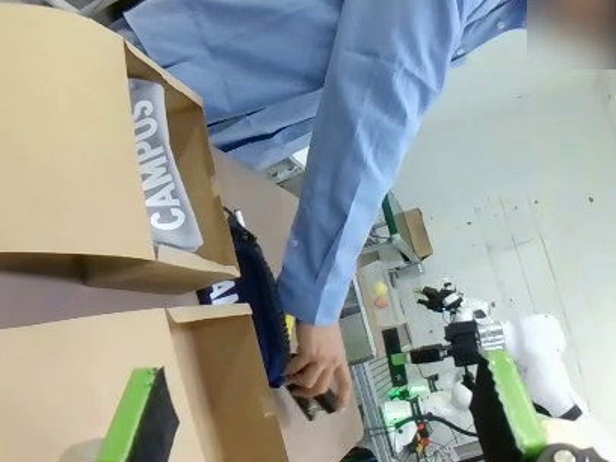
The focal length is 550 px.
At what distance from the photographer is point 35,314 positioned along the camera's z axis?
413 mm

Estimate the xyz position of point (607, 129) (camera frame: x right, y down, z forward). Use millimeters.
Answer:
(2087, -704, 3381)

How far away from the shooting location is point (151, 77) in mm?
587

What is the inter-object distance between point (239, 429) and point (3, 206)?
0.391m

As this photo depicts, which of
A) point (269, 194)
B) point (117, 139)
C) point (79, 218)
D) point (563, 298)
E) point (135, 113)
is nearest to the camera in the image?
point (79, 218)

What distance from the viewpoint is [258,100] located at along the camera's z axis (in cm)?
78.6

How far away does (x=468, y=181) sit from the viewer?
11.790 ft

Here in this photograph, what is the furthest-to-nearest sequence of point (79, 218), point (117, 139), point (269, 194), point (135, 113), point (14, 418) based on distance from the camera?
point (269, 194)
point (135, 113)
point (117, 139)
point (79, 218)
point (14, 418)

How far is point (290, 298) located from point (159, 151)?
0.904ft

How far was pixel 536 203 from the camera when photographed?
343.6 centimetres

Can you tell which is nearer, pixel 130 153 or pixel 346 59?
pixel 130 153

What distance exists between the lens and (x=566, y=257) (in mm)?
3313

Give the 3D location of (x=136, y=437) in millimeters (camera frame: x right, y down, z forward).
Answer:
(-36, 43, 105)

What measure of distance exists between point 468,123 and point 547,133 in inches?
22.09

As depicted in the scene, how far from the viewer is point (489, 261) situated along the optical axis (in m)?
3.458

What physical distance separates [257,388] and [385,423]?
161.4 centimetres

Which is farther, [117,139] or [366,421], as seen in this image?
[366,421]

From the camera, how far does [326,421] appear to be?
1.009m

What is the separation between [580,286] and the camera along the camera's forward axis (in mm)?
3251

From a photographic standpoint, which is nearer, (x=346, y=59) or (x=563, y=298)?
(x=346, y=59)

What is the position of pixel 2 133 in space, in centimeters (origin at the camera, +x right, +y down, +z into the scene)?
(-22.3, -7.0, 35.2)

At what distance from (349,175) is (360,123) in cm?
6.5

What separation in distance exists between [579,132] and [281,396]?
3355 millimetres
